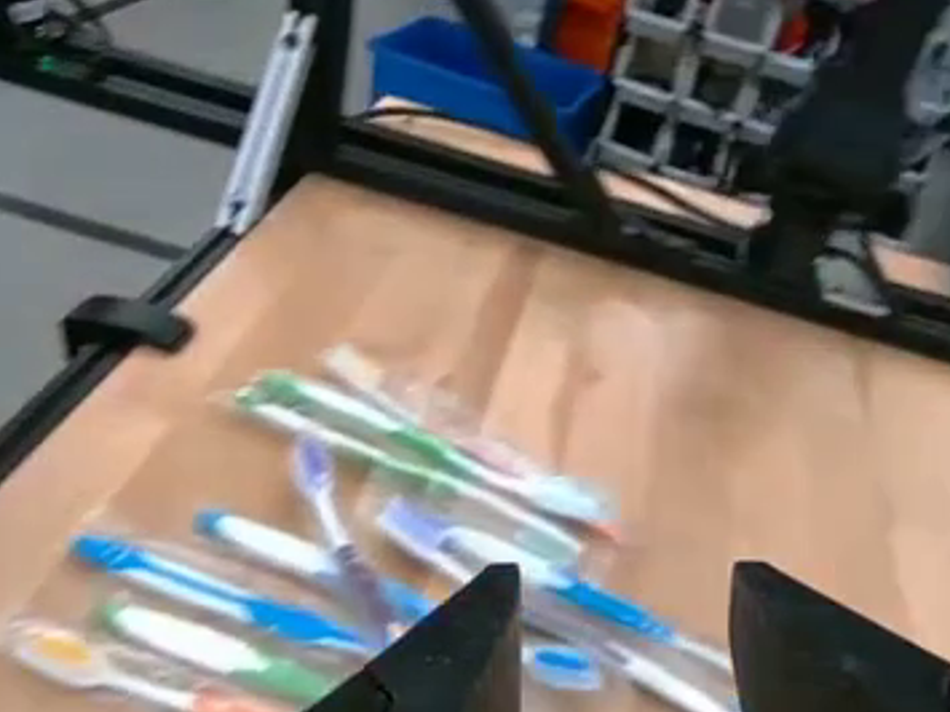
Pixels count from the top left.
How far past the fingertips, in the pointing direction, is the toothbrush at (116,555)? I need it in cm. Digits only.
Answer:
21.1
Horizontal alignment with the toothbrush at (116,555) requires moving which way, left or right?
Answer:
left
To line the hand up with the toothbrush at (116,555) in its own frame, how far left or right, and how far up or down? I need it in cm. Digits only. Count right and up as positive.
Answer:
-18.0, -10.6
